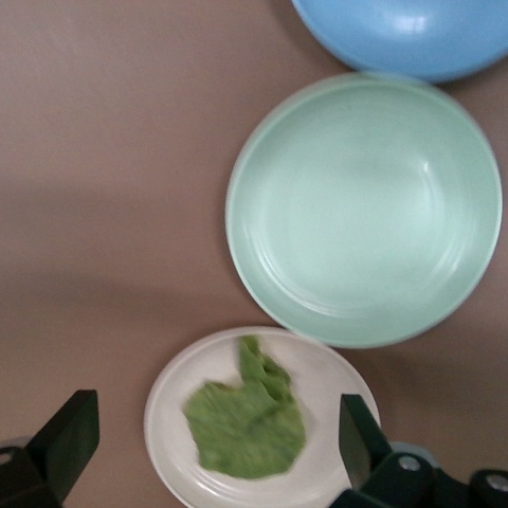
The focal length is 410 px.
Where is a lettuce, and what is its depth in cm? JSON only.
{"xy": [247, 418], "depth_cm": 34.6}
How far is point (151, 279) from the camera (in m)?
0.341
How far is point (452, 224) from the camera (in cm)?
30.9
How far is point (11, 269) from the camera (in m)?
0.344
